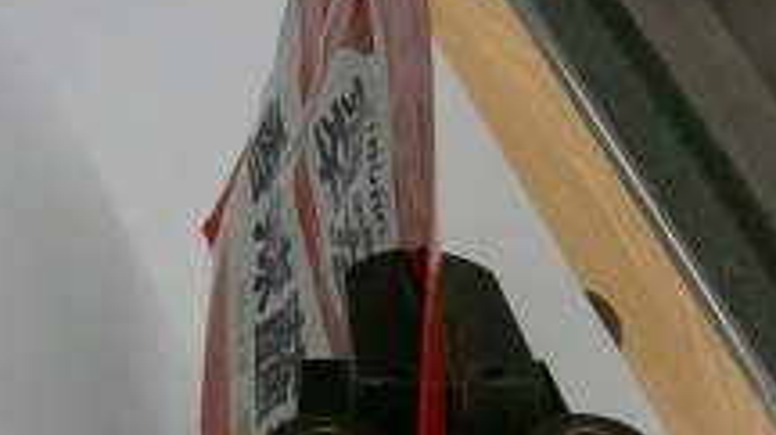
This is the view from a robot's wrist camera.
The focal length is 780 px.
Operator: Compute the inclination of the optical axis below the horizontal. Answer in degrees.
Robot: 57
